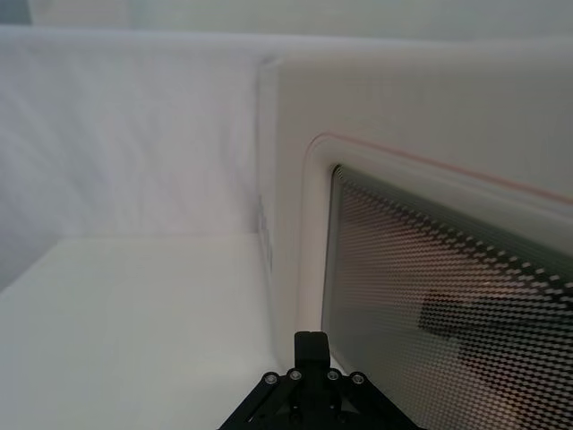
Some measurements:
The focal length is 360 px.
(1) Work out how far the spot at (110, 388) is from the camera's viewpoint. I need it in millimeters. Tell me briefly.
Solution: Looks like 308 mm.
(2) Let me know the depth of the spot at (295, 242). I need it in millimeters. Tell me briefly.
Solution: About 240 mm.
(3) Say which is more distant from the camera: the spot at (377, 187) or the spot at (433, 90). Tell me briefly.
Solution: The spot at (377, 187) sits farther back.
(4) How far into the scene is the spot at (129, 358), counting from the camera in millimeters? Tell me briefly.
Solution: Roughly 338 mm from the viewpoint.
